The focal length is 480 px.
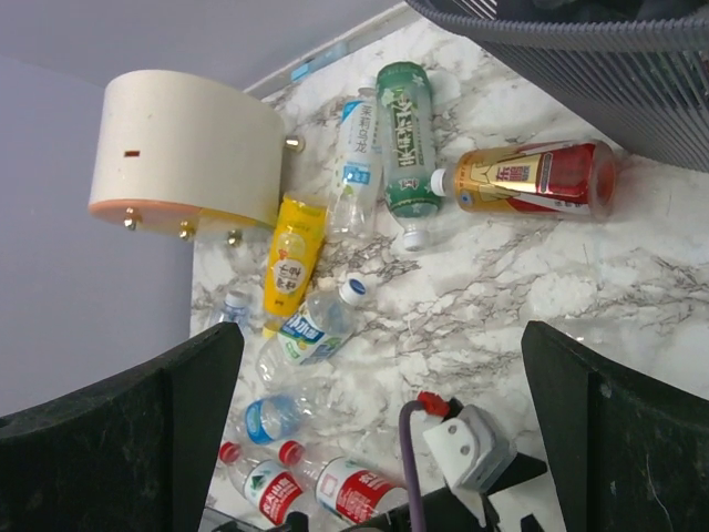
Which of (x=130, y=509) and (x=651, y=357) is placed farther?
(x=651, y=357)

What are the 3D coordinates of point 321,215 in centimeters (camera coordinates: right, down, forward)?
(-4.2, -6.8, 65.7)

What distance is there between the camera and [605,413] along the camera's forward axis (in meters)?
0.085

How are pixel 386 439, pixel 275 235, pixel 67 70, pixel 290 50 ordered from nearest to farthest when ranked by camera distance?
pixel 386 439
pixel 275 235
pixel 290 50
pixel 67 70

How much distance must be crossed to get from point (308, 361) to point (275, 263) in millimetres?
143

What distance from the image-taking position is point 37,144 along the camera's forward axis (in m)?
0.845

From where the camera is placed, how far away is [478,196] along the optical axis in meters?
0.465

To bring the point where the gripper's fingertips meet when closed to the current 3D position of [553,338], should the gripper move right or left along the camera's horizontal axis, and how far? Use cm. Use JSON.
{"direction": "right", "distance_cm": 4.3}

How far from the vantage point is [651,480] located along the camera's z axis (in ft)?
0.228

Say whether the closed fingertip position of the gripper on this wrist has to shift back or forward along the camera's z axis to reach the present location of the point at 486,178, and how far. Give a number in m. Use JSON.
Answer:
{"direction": "forward", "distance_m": 0.301}

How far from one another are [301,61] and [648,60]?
2.220ft

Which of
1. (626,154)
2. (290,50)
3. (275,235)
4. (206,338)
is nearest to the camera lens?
(206,338)

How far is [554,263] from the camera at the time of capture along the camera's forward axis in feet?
1.513

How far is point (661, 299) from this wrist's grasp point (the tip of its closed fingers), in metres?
0.353

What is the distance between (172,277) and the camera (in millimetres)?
982

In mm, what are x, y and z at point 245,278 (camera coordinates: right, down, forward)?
(-183, 22, 837)

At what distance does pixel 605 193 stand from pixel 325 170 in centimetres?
42.1

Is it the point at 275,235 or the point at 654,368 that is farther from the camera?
the point at 275,235

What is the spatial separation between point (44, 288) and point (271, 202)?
17.01 inches

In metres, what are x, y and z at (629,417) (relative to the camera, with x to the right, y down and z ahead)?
(0.047, 0.026, 0.076)

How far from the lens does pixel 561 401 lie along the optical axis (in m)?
0.110

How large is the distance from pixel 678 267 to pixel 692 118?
0.194 m

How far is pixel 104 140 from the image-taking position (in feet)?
2.084

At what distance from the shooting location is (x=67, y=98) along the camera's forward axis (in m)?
0.884

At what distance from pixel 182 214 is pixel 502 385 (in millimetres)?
432

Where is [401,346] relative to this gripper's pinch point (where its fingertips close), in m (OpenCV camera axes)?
(0.051, 0.079, 0.437)
